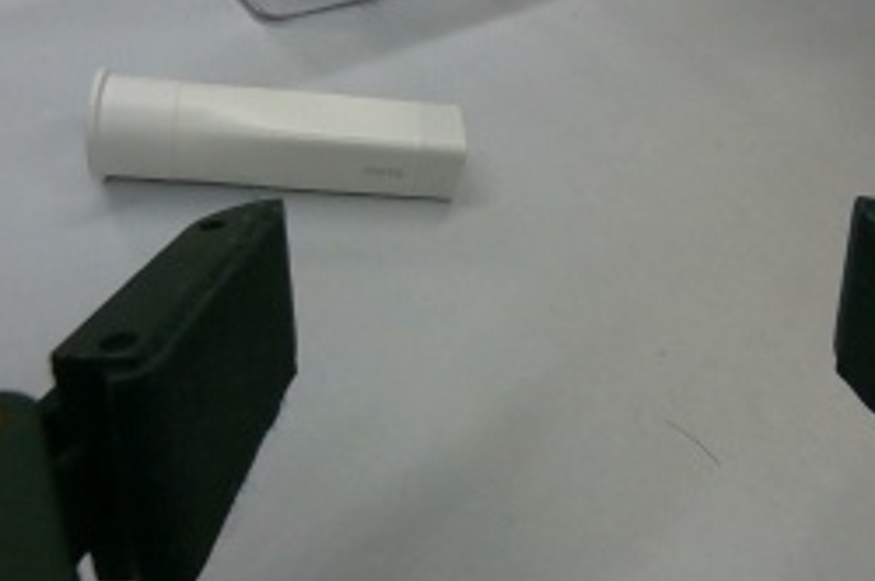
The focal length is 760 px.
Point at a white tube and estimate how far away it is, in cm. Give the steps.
Position in the image: (274, 134)
Endpoints: (89, 122), (462, 158)
Span in the image = √((462 − 89)² + (158 − 122)²) = 375 px
Actual span ≈ 8.6 cm
Distance from the camera = focal length × actual span / span in the image = 760 × 8.6 / 375 = 17.4 cm
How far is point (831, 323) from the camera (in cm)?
20.4
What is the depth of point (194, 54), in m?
0.224
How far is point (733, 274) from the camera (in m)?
0.209
